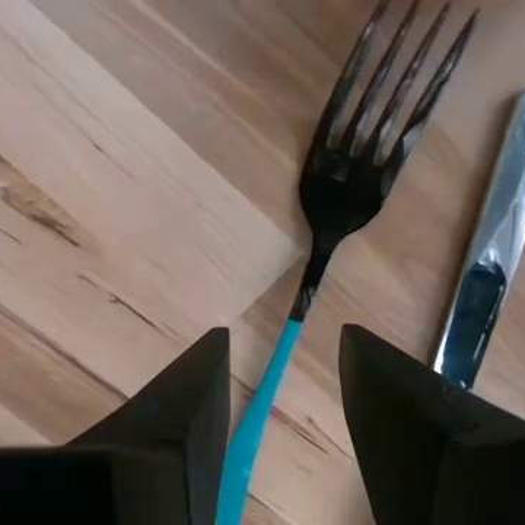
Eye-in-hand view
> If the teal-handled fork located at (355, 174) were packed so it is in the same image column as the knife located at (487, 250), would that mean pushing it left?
no
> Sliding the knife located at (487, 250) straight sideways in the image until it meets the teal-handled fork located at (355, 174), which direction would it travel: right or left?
left
